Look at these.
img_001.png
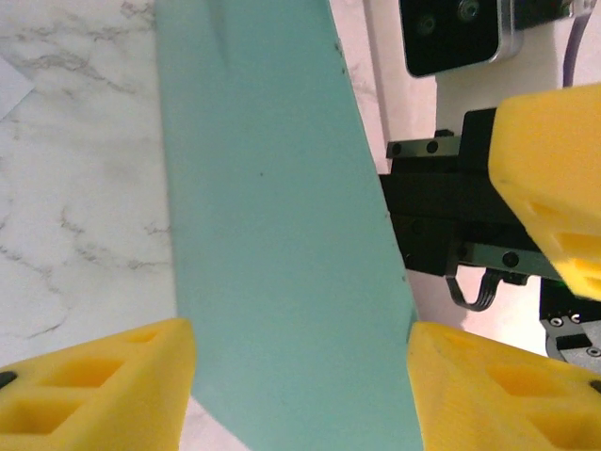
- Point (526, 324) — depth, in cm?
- ~61.9 centimetres
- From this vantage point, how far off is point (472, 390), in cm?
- ~6.2 centimetres
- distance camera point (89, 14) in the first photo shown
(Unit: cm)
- ~24.7 centimetres
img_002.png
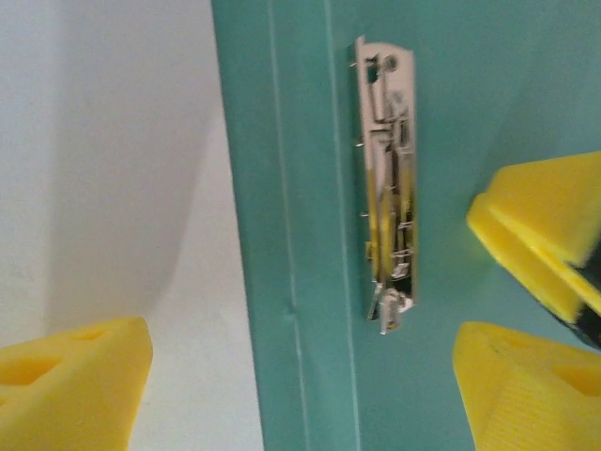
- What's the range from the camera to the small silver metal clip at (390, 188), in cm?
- ~12.4 centimetres
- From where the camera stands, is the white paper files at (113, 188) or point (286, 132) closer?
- The white paper files at (113, 188)
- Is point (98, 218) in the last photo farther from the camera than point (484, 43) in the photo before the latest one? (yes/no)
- No
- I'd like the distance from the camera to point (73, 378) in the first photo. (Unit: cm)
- ~6.9 centimetres
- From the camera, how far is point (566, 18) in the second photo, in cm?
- ~18.8 centimetres
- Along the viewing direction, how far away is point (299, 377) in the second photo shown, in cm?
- ~12.3 centimetres
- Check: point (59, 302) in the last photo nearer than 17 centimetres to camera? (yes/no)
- Yes
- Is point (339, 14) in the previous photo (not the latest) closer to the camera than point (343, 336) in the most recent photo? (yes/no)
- No
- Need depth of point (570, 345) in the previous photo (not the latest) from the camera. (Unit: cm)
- ~20.3 centimetres
